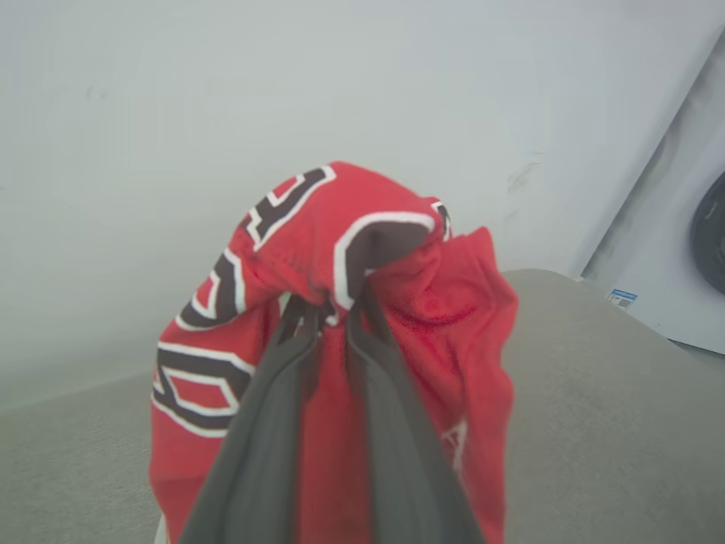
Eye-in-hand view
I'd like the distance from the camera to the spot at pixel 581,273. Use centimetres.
About 106.0 centimetres.

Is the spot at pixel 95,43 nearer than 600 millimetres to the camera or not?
Yes.

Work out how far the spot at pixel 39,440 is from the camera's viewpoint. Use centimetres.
About 30.2 centimetres.

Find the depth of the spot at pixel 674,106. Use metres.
About 0.828 metres.

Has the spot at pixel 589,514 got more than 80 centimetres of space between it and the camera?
No.

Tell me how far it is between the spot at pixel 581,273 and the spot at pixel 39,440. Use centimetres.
About 118.5 centimetres.

